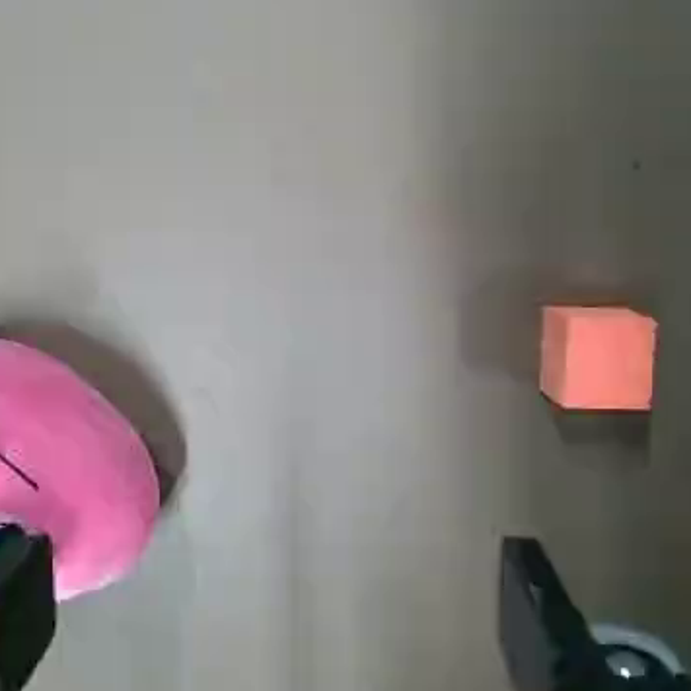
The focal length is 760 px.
distance gripper fingertips→the orange foam block (m)? Round it. Just the number.
Answer: 0.40
